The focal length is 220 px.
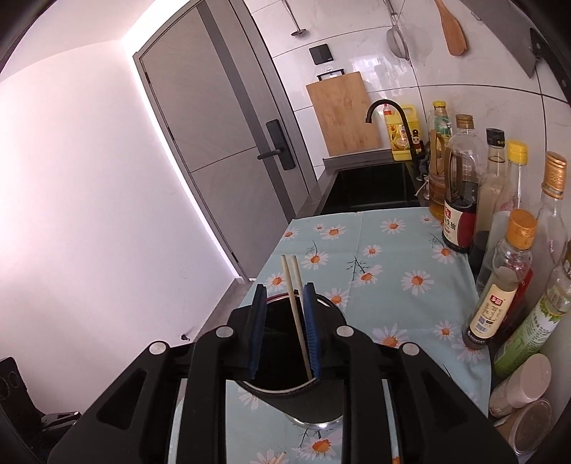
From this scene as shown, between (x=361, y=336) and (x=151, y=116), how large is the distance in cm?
172.1

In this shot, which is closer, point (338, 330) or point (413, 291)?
point (338, 330)

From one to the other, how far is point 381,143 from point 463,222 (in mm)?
687

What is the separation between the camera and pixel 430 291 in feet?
0.99

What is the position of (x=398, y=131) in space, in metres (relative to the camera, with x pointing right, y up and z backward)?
(0.476, 0.435, -0.735)

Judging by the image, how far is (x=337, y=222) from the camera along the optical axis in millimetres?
584

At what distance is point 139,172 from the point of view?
3.828 ft

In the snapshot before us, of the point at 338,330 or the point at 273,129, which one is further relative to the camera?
the point at 273,129

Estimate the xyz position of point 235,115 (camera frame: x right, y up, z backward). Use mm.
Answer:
(-259, 668, -1048)

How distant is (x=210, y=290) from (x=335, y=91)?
5.309 feet

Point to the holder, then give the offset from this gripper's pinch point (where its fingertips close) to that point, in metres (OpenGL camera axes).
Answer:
(307, 403), offset (0.018, -0.096, -0.007)

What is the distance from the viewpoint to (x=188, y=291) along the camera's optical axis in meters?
1.50

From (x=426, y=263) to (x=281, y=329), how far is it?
12.35 inches

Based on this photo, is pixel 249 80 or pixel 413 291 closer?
pixel 413 291

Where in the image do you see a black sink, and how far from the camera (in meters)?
(371,186), 0.908 meters

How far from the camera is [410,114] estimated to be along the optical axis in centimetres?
67.8

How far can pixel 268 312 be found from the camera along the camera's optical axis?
0.20 meters

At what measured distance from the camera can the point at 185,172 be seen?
4.641 feet

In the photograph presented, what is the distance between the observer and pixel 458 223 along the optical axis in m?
0.30
